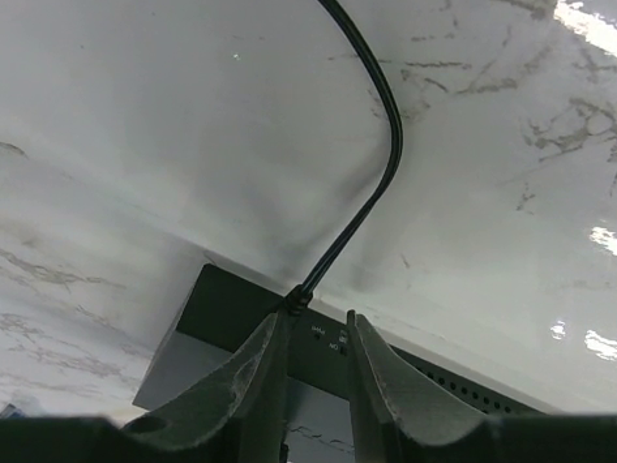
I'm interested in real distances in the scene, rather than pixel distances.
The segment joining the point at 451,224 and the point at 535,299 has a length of 4 cm.
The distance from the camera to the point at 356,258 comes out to 14 cm.
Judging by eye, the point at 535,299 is 14 cm from the camera.
